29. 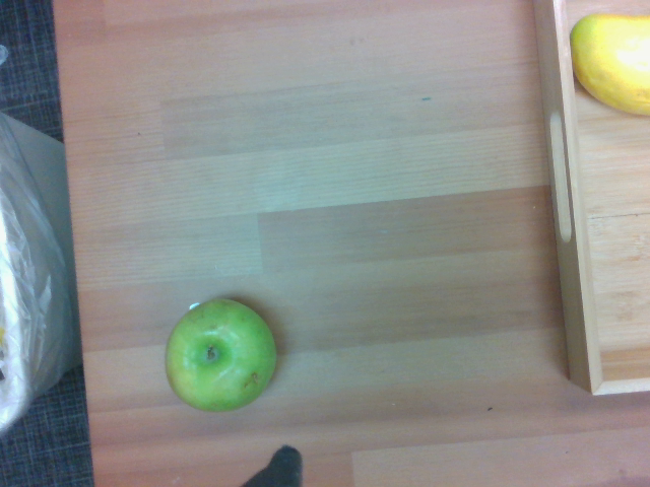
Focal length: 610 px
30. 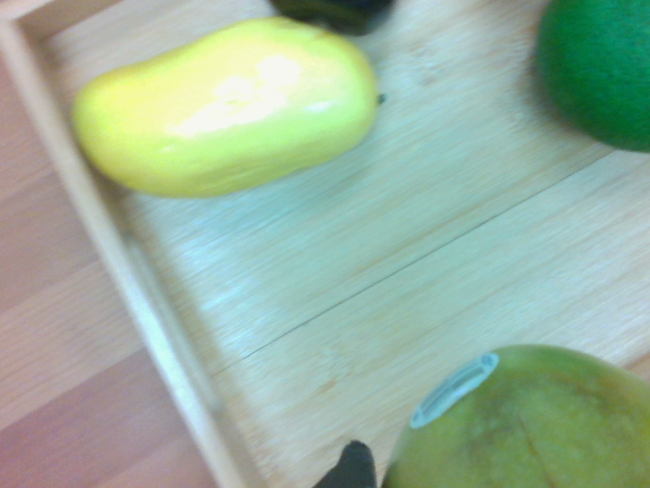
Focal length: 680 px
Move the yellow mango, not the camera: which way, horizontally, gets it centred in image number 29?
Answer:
Left.
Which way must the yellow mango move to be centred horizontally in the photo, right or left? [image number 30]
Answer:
Right.
